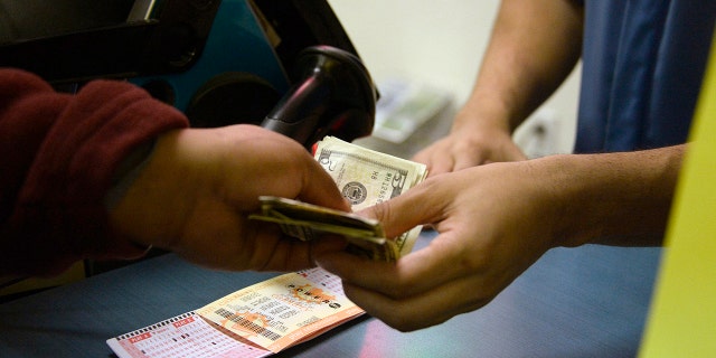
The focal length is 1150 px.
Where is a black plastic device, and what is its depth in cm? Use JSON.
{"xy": [326, 99], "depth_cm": 99.8}
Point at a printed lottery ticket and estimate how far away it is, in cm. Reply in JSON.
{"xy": [283, 309], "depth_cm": 90.1}
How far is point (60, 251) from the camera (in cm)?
73.0
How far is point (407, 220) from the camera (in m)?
0.79
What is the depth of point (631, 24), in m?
1.06
